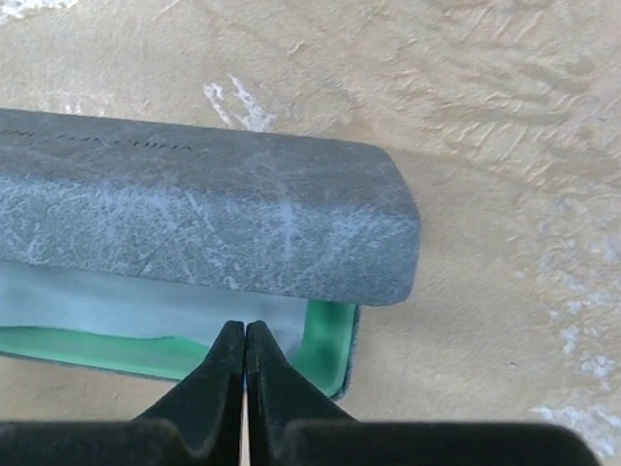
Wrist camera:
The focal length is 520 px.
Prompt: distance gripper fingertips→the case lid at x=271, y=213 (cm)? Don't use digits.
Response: Seven centimetres

